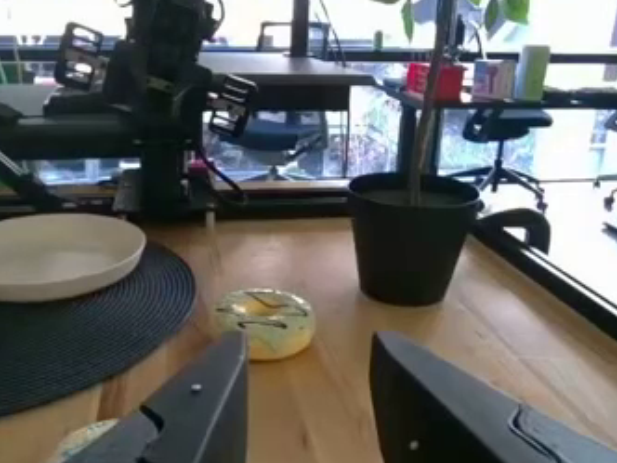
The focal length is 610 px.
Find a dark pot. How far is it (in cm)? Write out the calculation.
Location: (409, 238)
Endpoints: (353, 237), (463, 242)
Size in pixels = √((463 - 353)² + (242 - 237)²) = 110 px
Physical size ≈ 9.4 cm
Distance from the camera = focal length × physical size / size in pixels = 610 × 9.4 / 110 = 52.1 cm
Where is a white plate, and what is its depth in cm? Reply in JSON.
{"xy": [47, 257], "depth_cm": 62.4}
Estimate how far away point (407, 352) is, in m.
0.094
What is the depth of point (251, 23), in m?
3.293
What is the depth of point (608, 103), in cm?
266.7
